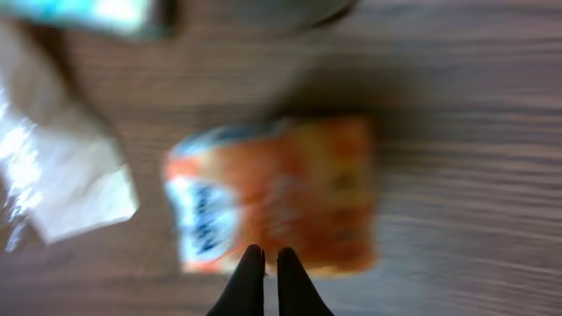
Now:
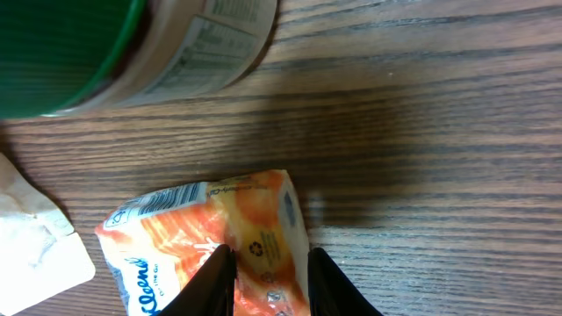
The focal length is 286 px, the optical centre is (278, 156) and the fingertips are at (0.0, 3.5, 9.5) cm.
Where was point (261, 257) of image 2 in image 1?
[337, 192]
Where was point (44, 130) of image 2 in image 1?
[109, 56]
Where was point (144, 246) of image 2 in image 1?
[212, 177]
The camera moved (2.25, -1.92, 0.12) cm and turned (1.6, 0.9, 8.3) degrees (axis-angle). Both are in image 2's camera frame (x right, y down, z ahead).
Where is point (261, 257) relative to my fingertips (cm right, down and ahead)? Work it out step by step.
In image 1: (337, 192)
Lens distortion: small
Without the rotation = (337, 192) rotated by (-1.6, -0.9, -8.3) degrees = (338, 191)
Parallax in x = 338 − 261 = 77 px
Pixels from centre = 338 − 278 = 60 px
Depth = (focal length × move right − pixels from centre × move ahead) ÷ parallax = (286 × 2.25 − 60 × 0.12) ÷ 77 = (643.5 − 7.2) ÷ 77 = 636.3 ÷ 77 = 8.3 cm
Right of the camera = (x − centre x) × depth ÷ focal length = (261 − 278) × 8.3 ÷ 286 = -0.5 cm
Down from the camera = (y − centre y) × depth ÷ focal length = (257 − 156) × 8.3 ÷ 286 = 2.9 cm
From the fingertips = (right, down, depth) − fingertips = (-0.5, 2.9, 8.3) − (0.0, 3.5, 9.5) = (-0.5, -0.6, -1.2) cm
Between the fingers? yes
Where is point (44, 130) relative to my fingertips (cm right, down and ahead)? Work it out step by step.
In image 1: (109, 56)
Lens distortion: small
Without the rotation = (109, 56) rotated by (-1.6, -0.9, -8.3) degrees = (92, 90)
Parallax in x = 92 − 44 = 48 px
Pixels from centre = 92 − 278 = -186 px
Depth = (focal length × move right − pixels from centre × move ahead) ÷ parallax = (286 × 2.25 − (-186) × 0.12) ÷ 48 = (643.5 − (-22.32)) ÷ 48 = 665.82 ÷ 48 = 13.9 cm
Right of the camera = (x − centre x) × depth ÷ focal length = (44 − 278) × 13.9 ÷ 286 = -11.4 cm
Down from the camera = (y − centre y) × depth ÷ focal length = (130 − 156) × 13.9 ÷ 286 = -1.3 cm
From the fingertips = (right, down, depth) − fingertips = (-11.4, -1.3, 13.9) − (0.0, 3.5, 9.5) = (-11.4, -4.8, 4.4) cm
Between the fingers? no
